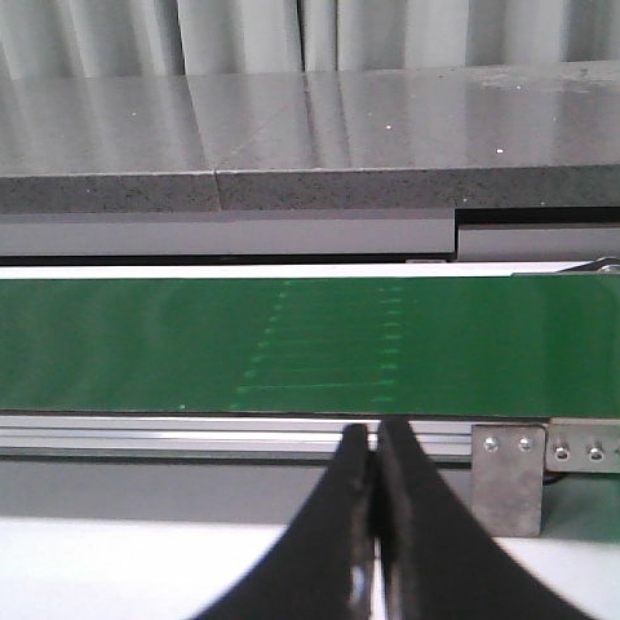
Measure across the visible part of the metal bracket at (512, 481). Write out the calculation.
Actual size ≈ 3.3 cm
Edge pixels: (472, 481), (541, 481)
Size in pixels = 541 - 472 = 69 px
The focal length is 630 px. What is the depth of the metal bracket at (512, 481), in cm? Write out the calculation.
Depth = focal length * actual size / size in pixels = 630 * 3.3 / 69 = 30.1 cm
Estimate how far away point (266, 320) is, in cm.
39.5
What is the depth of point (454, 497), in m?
0.09
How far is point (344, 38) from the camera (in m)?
1.05
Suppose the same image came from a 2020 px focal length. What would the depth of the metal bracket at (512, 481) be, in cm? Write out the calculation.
Depth = focal length * actual size / size in pixels = 2020 * 3.3 / 69 = 96.6 cm
